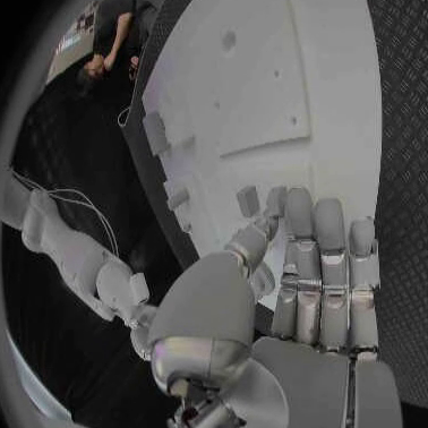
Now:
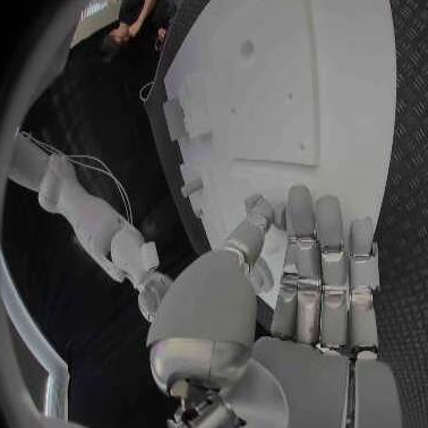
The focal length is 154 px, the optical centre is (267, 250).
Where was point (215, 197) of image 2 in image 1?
[203, 205]
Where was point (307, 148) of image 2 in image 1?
[298, 122]
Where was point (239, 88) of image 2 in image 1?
[222, 81]
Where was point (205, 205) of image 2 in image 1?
[193, 217]
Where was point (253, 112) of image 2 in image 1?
[238, 100]
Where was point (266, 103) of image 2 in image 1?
[252, 87]
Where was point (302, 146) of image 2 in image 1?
[293, 120]
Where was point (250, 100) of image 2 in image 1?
[235, 89]
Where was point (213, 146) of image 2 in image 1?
[197, 150]
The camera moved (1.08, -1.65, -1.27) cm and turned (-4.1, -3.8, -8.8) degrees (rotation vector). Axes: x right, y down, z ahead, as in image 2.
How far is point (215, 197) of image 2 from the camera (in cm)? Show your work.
Same point in image 1: (203, 205)
Lens distortion: too large to triangulate
Estimated depth ≈ 24.2 cm
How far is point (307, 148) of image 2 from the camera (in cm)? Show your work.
Same point in image 1: (298, 122)
Lens distortion: too large to triangulate
Estimated depth ≈ 9.8 cm
